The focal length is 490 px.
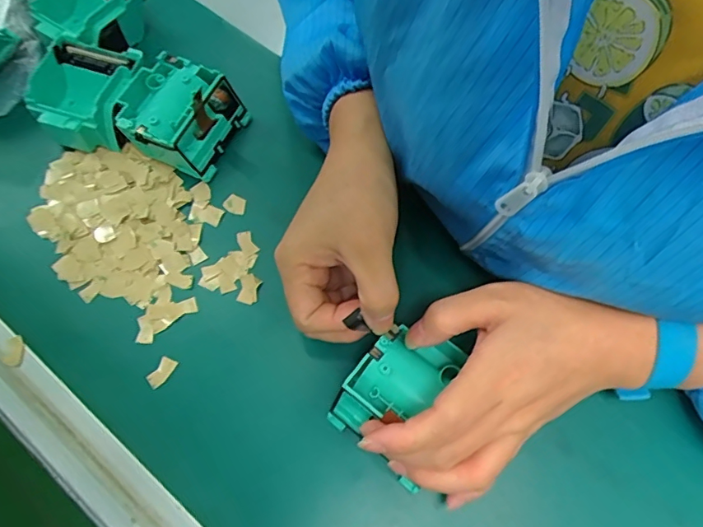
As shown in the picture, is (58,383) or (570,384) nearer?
(570,384)

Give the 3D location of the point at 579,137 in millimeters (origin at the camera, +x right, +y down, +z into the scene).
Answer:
(101, -55, 214)

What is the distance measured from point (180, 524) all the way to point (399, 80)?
0.28m

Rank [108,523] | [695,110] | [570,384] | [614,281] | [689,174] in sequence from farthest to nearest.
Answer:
[108,523] > [570,384] > [614,281] > [689,174] > [695,110]

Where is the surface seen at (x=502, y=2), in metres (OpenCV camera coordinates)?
(0.063, -0.109, 0.203)

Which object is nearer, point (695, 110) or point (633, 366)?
point (695, 110)

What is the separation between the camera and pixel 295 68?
320mm

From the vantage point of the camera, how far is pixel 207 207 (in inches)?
14.40

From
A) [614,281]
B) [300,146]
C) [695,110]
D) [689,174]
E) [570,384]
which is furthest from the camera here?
[300,146]

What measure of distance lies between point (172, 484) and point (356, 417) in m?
0.12

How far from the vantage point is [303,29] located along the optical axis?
0.32 m

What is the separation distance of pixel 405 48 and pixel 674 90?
122 millimetres

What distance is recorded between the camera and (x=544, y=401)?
25.9 cm

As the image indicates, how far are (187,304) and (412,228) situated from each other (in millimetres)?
165

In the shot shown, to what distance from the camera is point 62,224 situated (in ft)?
1.16

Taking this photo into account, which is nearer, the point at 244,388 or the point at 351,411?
the point at 351,411

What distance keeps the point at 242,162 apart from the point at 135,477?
233 millimetres

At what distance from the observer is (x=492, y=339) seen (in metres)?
0.26

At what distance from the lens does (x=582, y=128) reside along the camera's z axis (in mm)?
212

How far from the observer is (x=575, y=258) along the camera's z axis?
9.49 inches

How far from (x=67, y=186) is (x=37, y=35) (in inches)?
5.13

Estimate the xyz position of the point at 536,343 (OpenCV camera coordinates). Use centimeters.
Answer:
(9.7, 4.2, 25.4)

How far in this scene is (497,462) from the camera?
254 millimetres
